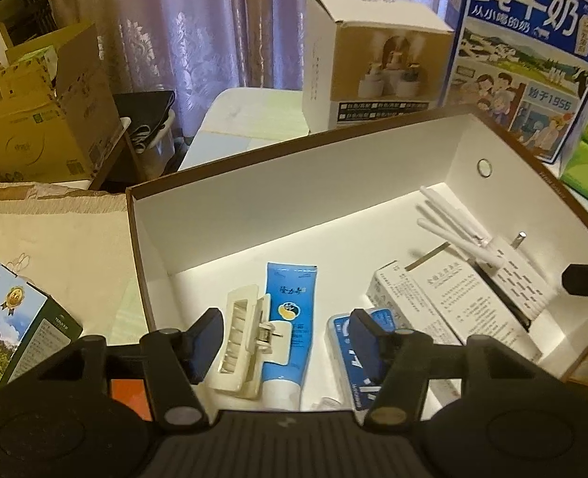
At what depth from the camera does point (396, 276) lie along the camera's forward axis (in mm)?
281

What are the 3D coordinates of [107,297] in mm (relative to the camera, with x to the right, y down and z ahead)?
(-359, 116, 605)

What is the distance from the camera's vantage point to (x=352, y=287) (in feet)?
1.040

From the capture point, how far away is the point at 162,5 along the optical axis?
109.4 cm

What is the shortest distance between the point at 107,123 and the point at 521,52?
106.4 cm

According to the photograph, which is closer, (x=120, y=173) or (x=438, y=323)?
(x=438, y=323)

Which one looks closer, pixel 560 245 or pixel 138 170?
pixel 560 245

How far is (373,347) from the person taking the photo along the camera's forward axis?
107 millimetres

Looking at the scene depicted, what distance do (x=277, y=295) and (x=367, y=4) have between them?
0.312m

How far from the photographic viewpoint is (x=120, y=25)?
1.148 meters

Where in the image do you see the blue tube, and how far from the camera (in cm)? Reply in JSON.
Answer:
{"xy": [289, 308], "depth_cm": 29.5}

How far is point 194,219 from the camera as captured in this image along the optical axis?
0.276 meters

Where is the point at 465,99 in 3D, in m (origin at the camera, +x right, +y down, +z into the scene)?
(0.239, -0.190, 0.415)

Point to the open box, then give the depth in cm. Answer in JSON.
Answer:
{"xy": [296, 176], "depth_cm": 28.9}

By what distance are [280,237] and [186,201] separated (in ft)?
0.381

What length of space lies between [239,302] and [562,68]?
1.613ft

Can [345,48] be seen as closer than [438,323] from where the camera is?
No

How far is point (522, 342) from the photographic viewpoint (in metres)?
0.242

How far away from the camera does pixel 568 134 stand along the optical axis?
0.393 metres
